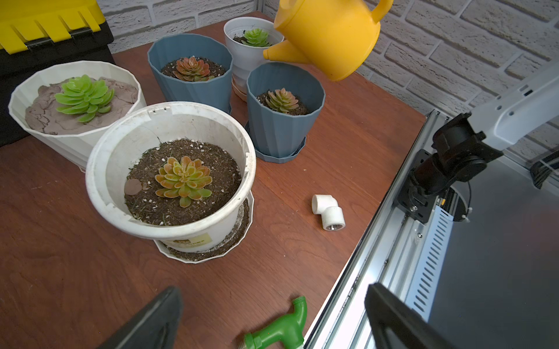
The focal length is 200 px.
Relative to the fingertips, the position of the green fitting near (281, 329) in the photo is lower.
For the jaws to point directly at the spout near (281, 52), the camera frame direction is up.
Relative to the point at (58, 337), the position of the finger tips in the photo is higher.
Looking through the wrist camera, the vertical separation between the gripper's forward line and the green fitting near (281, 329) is 187 mm down.
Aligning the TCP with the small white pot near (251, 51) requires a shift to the left.
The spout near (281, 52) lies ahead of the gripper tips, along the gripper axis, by 297 mm.
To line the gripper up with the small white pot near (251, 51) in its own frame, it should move 48 mm left and 127 mm up.
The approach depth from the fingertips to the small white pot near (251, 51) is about 405 mm.
